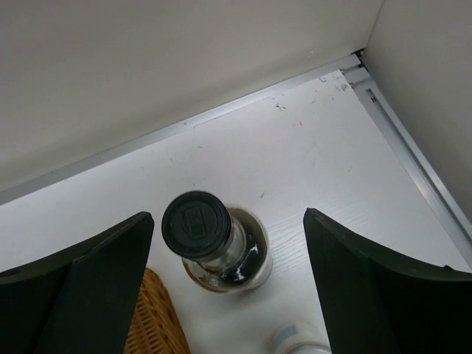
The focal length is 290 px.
Prompt: How far off are the gripper fingertips from the bottle at (220, 241), in centimeters?
Response: 2.4 centimeters.

